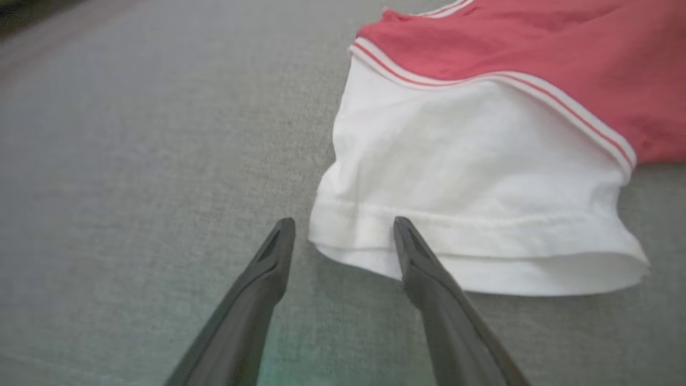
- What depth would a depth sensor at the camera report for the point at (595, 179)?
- ~10.9 cm.
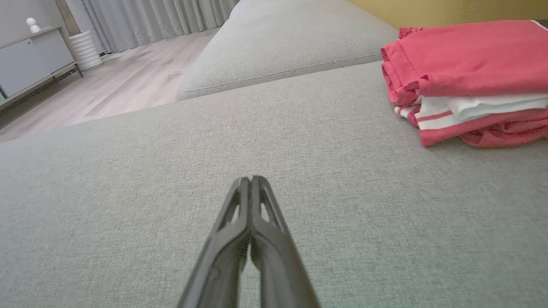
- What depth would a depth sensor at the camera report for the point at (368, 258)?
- ~17.7 cm.
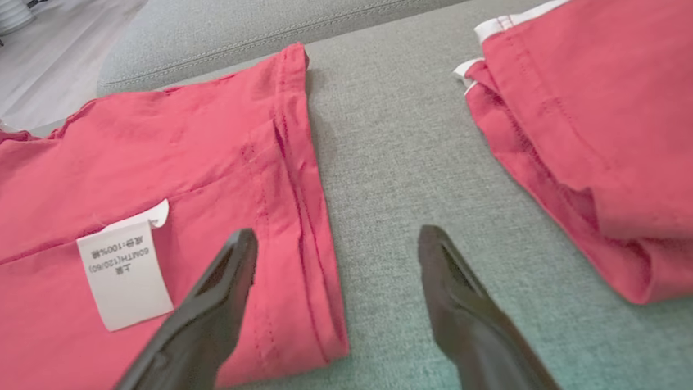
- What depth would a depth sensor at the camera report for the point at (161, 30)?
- ~51.3 cm.
